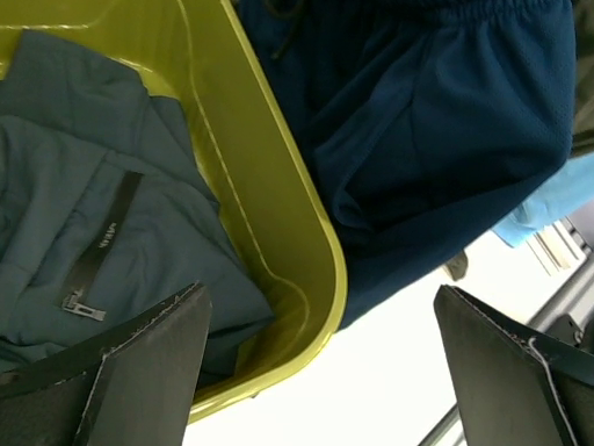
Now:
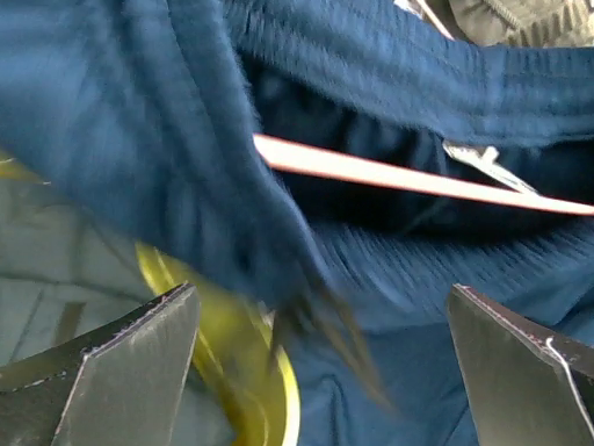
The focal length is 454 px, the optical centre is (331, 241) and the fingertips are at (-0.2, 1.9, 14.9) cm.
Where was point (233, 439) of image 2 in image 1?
[270, 320]
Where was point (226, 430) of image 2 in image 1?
[265, 310]
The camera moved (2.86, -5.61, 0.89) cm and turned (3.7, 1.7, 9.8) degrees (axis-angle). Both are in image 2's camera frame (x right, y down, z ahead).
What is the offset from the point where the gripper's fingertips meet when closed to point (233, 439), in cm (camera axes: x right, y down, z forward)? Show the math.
Match in image 1: (270, 320)
Lens distortion: small
With the camera's turn undone = (270, 320) rotated by (-3.7, -1.7, -9.8) degrees = (272, 361)
Disparity in y = 361 - 439 = -78 px
Pixels from centre = 361 - 241 = 120 px
Depth = (focal length * move down - pixels from centre * move ahead) / disparity = (454 * (-5.61) - 120 * 0.89) / (-78) = (-2546.94 - 106.8) / (-78) = -2653.74 / (-78) = 34.0 cm
Right of the camera = (x - centre x) * depth / focal length = (233 - 331) * 34.0 / 454 = -7.3 cm
Down from the camera = (y - centre y) * depth / focal length = (439 - 241) * 34.0 / 454 = 14.8 cm
Offset = (right, down, depth) - fingertips = (-7.3, 14.8, 34.0) - (-0.2, 1.9, 14.9) = (-7.1, 12.9, 19.1) cm
Is that point where the fingertips would close? no
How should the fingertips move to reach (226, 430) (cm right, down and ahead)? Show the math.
Match in image 1: (265, 310)
Lens distortion: small
With the camera's turn undone = (265, 310) rotated by (-3.7, -1.7, -9.8) degrees = (266, 352)
Disparity in y = 352 - 430 = -78 px
Pixels from centre = 352 - 241 = 111 px
Depth = (focal length * move down - pixels from centre * move ahead) / disparity = (454 * (-5.61) - 111 * 0.89) / (-78) = (-2546.94 - 98.79) / (-78) = -2645.73 / (-78) = 33.9 cm
Right of the camera = (x - centre x) * depth / focal length = (226 - 331) * 33.9 / 454 = -7.8 cm
Down from the camera = (y - centre y) * depth / focal length = (430 - 241) * 33.9 / 454 = 14.1 cm
Offset = (right, down, depth) - fingertips = (-7.8, 14.1, 33.9) - (-0.2, 1.9, 14.9) = (-7.6, 12.2, 19.0) cm
Is that point where the fingertips would close? no
